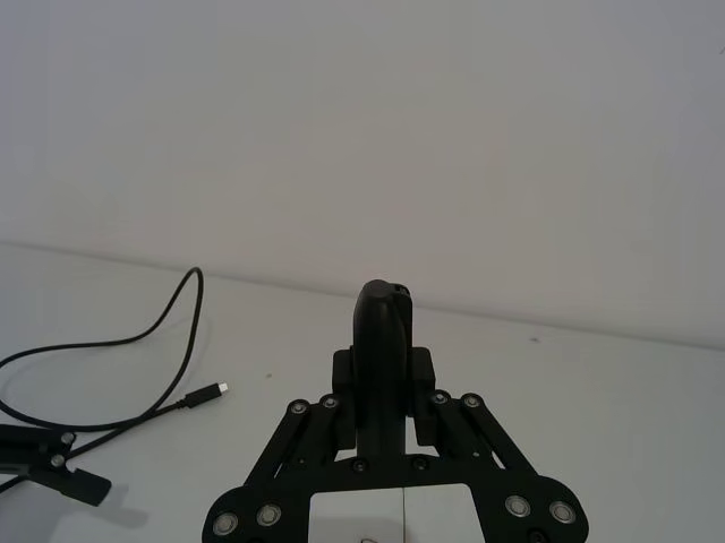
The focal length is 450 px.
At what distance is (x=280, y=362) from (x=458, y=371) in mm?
150

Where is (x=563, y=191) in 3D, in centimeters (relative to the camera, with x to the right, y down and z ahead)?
(19.4, -7.6, 42.0)

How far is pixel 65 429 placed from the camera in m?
0.328

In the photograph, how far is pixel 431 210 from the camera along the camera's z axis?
1.515 feet

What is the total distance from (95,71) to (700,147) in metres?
0.609

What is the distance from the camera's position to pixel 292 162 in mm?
477

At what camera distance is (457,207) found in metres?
0.453

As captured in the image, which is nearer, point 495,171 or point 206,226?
point 495,171

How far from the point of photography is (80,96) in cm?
51.4

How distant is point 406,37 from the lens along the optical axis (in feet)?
1.318

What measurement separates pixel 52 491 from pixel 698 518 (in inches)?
15.83

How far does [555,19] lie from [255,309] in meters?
0.377

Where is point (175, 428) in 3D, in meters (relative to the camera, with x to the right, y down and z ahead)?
(-0.135, 0.115, 0.327)

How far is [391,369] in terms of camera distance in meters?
0.151

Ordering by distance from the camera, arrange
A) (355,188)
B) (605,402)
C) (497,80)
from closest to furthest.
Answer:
(605,402)
(497,80)
(355,188)

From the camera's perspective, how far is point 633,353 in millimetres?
383

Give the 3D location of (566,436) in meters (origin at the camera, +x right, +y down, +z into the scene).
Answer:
(0.147, 0.117, 0.314)

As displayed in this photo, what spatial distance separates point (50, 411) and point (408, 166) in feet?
1.232

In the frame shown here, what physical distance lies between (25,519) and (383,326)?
0.280m

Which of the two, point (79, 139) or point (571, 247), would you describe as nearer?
point (571, 247)

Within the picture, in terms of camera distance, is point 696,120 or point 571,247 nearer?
point 696,120

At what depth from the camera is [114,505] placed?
0.279 meters

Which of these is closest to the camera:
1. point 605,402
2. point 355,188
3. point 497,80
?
point 605,402
